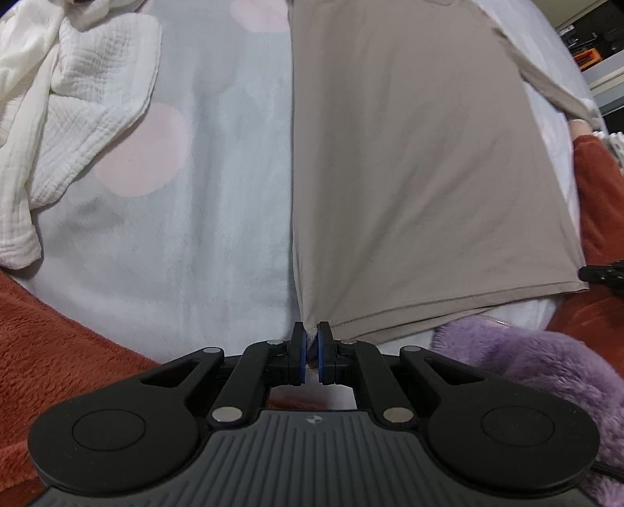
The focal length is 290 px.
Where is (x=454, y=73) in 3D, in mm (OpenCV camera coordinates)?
(158, -210, 249)

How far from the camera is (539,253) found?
258mm

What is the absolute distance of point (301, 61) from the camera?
0.634ft

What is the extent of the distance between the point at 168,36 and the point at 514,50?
0.57m

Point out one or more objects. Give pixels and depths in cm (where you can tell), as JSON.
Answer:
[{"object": "crumpled white muslin cloth", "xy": [67, 128]}, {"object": "taupe long-sleeved shirt", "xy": [410, 163], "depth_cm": 21.0}]

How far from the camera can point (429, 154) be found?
0.22 m

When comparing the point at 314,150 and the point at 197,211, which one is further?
the point at 314,150

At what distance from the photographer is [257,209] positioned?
175 millimetres

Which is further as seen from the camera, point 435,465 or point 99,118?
point 99,118

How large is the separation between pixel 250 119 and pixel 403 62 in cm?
16.9

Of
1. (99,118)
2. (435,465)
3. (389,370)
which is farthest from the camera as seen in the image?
(99,118)

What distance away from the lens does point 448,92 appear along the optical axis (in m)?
0.24

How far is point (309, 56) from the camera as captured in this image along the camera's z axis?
0.639 feet

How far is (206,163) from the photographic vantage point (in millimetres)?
167

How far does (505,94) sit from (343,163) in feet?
1.00

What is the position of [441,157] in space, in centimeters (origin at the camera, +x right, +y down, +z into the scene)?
(10.9, -8.9, 22.2)

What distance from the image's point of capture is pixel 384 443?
0.05 metres

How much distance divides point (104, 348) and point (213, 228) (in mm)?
95
